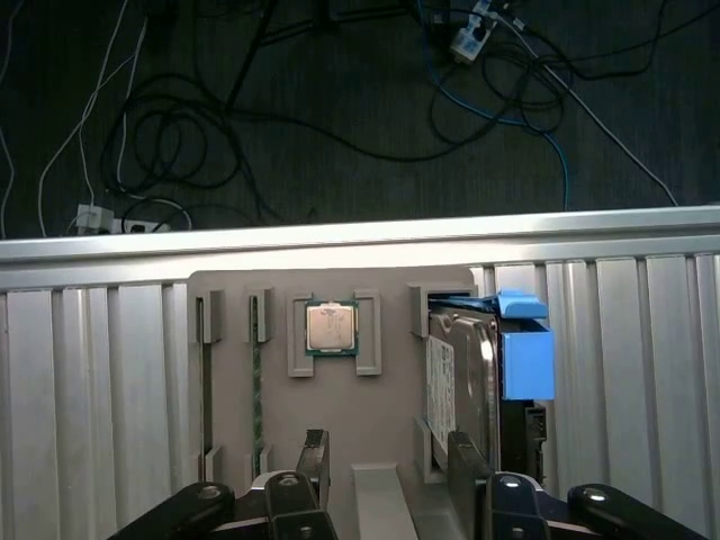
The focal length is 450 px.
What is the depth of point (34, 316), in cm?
31.9
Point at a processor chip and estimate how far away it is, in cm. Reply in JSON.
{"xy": [331, 321], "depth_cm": 30.8}
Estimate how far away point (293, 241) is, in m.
0.33
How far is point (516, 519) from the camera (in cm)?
9.1
